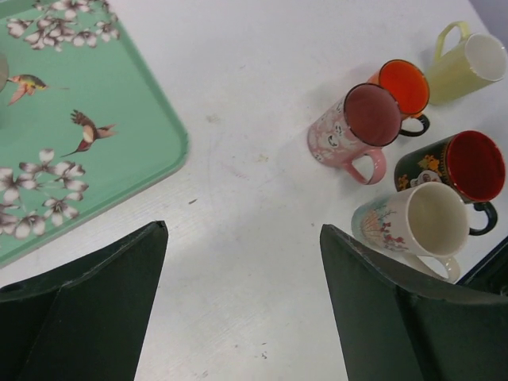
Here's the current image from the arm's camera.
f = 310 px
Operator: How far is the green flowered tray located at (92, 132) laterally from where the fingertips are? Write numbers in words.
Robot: Left: two hundred sixteen millimetres
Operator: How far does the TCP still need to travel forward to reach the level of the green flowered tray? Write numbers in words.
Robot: Two hundred forty-seven millimetres
